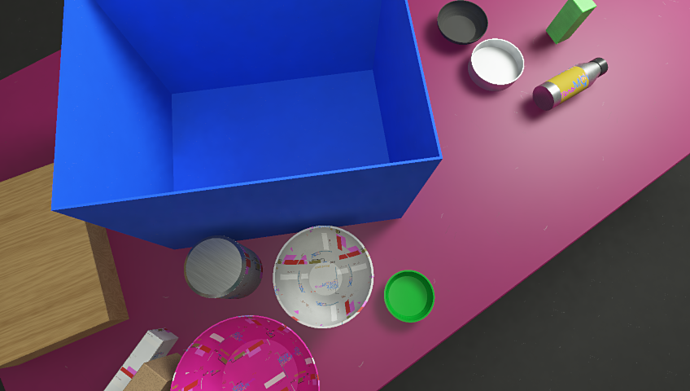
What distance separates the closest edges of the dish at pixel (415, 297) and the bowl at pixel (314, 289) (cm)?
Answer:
3.6 centimeters
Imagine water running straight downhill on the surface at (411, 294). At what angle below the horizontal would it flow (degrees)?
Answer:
0 degrees
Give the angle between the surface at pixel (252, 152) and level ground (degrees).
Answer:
0 degrees
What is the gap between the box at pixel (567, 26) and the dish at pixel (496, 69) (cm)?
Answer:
8.3 centimeters
